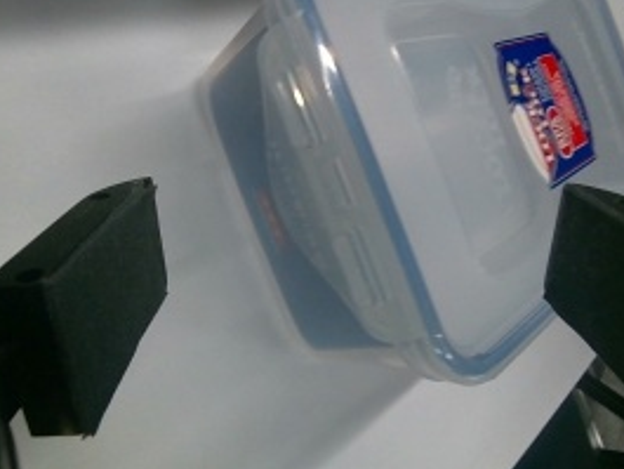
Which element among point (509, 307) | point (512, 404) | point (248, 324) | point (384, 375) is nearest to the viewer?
point (509, 307)

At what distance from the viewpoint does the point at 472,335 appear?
0.437 ft

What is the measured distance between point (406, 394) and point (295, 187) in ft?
0.365

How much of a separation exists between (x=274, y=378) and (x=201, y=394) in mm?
26

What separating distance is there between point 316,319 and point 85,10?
0.120 meters

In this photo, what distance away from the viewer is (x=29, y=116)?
14.3 cm

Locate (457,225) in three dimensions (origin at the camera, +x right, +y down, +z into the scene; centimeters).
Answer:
(3.9, -0.3, 13.6)

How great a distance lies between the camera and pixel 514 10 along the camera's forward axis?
0.174 meters

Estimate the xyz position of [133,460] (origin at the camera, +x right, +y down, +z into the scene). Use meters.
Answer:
(-0.049, 0.062, 0.141)

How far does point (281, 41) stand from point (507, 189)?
0.079 metres

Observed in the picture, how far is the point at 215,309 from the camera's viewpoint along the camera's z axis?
16.5cm

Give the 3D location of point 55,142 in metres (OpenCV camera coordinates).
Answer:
(-0.073, -0.026, 0.146)

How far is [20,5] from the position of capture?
0.147 m

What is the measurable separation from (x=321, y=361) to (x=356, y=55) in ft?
0.353

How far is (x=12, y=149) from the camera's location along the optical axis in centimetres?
13.9

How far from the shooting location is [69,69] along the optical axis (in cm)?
15.2

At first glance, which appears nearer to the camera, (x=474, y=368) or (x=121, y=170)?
(x=474, y=368)

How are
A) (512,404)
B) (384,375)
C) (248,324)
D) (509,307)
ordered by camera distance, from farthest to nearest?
(512,404), (384,375), (248,324), (509,307)

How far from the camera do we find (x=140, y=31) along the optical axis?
16.8cm

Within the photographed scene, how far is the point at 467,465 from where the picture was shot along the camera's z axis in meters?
0.217

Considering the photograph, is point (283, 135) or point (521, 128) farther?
point (521, 128)

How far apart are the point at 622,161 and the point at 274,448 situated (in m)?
0.175

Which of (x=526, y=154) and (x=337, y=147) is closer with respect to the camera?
(x=337, y=147)
